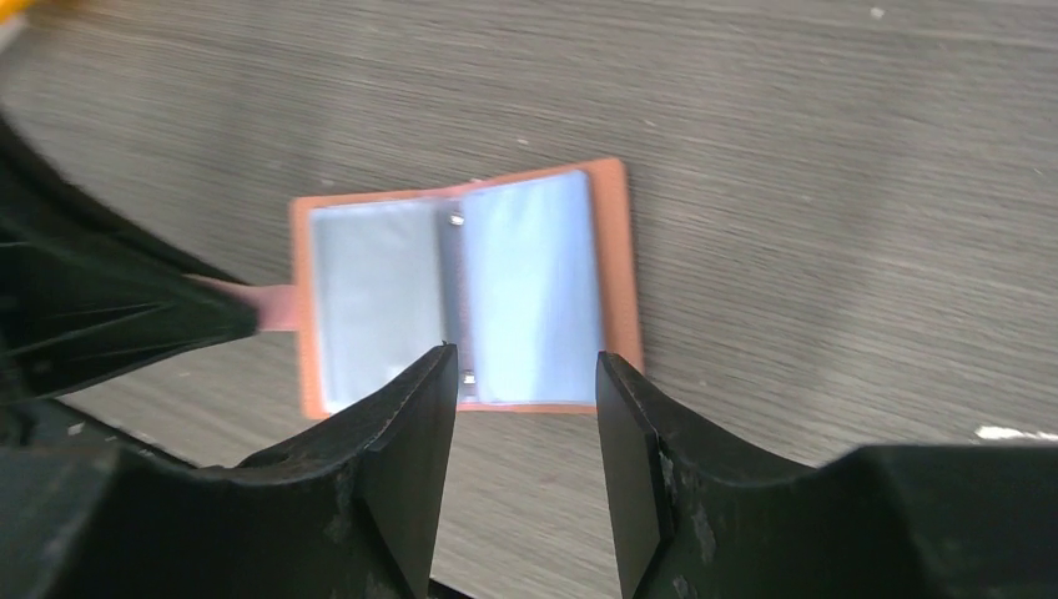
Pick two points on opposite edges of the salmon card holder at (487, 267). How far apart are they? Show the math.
Physical span ≈ 15.0 cm
Edges: (299, 311), (633, 282)
Apparent span = √((633 - 299)² + (311 - 282)²) = 335 px
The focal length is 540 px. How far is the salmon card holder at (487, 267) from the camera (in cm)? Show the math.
Distance = focal length × physical span / apparent span = 540 × 15.0 / 335 = 24.2 cm
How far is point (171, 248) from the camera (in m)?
0.211
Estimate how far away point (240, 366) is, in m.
0.292
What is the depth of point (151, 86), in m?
0.303
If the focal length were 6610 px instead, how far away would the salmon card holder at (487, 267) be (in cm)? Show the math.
Distance = focal length × physical span / apparent span = 6610 × 15.0 / 335 = 296.0 cm
